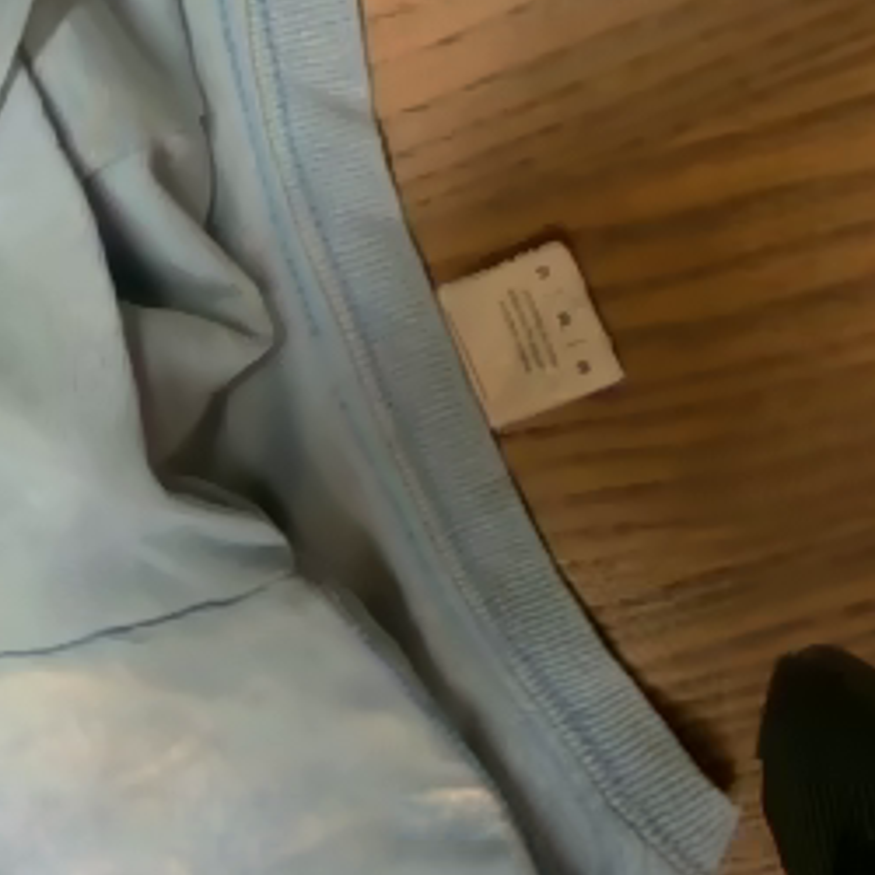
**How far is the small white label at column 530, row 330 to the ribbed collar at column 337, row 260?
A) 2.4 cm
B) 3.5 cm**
B) 3.5 cm

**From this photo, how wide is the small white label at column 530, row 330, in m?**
0.024 m.

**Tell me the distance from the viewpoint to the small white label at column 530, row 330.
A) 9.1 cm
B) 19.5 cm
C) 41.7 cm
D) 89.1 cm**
B) 19.5 cm

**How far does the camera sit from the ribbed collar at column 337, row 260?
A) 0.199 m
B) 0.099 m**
A) 0.199 m

